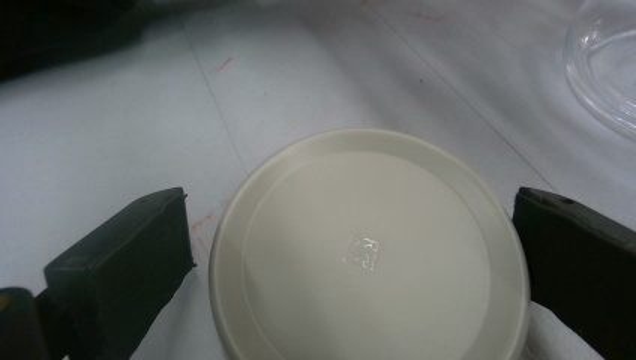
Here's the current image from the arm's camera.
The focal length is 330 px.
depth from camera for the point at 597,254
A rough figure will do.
I'd say 0.06 metres.
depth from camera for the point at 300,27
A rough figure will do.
I'd say 0.16 metres.
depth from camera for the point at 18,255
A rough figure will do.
I'd say 0.11 metres.
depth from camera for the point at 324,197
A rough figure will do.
I'd say 0.09 metres.
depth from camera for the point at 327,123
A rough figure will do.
I'd say 0.13 metres.
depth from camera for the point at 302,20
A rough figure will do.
I'd say 0.17 metres.
